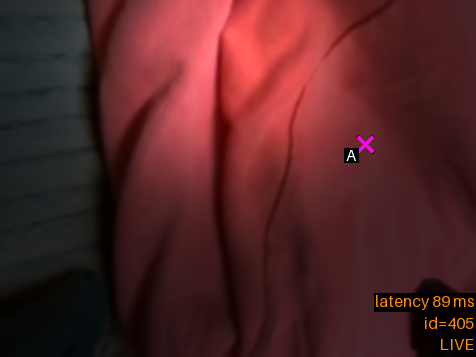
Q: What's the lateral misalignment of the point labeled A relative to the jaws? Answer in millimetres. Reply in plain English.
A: Around 38 mm right.
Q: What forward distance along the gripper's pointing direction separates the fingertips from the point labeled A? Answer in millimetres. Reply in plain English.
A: Around 65 mm to go.
